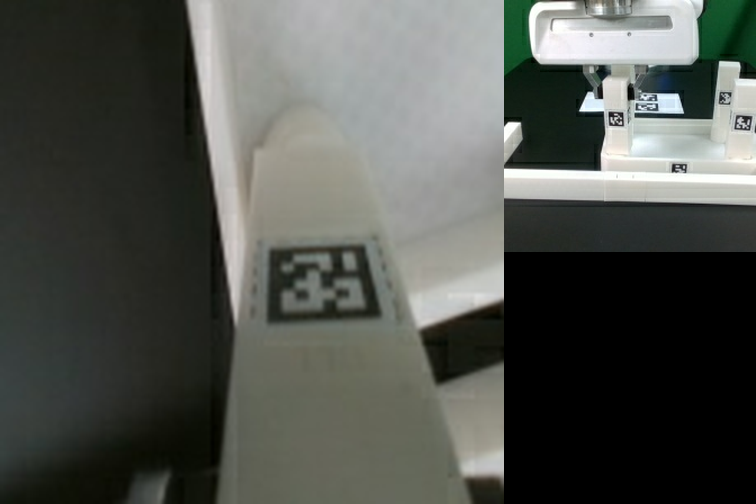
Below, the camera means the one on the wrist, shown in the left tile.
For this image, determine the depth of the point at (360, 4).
16.7 cm.

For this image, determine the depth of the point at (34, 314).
19.3 cm.

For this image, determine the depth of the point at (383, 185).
17.9 cm.

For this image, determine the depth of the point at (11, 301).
19.3 cm.

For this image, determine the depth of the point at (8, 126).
18.0 cm.

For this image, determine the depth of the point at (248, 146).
17.7 cm.

